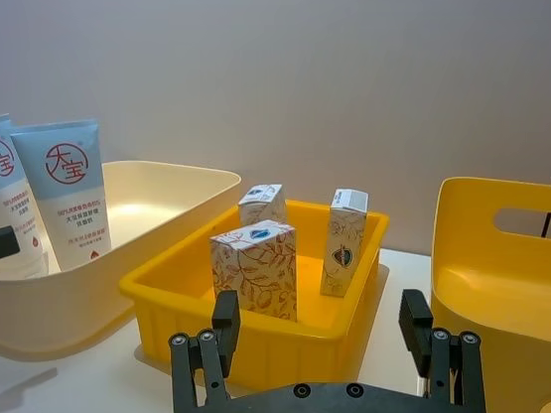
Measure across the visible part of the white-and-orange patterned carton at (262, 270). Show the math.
Real span ≈ 6.8 cm
Opposite edges: (212, 270), (295, 270)
Span in pixels = 295 − 212 = 83 px
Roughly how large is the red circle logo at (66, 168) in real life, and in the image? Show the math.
Real span ≈ 3.8 cm
Opposite edges: (66, 143), (66, 184)
Span in pixels = 184 − 143 = 41 px
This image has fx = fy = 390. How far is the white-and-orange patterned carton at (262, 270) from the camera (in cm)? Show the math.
Distance = focal length × real span / span in pixels = 390 × 6.8 / 83 = 32.0 cm
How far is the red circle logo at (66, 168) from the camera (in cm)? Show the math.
Distance = focal length × real span / span in pixels = 390 × 3.8 / 41 = 36.1 cm
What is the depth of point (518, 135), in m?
0.43
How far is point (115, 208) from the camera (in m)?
0.63
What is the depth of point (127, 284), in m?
0.30
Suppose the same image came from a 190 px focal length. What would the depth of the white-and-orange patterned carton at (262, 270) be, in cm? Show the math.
Distance = focal length × real span / span in pixels = 190 × 6.8 / 83 = 15.6 cm
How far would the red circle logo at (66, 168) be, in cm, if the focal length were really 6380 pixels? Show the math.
Distance = focal length × real span / span in pixels = 6380 × 3.8 / 41 = 591.3 cm
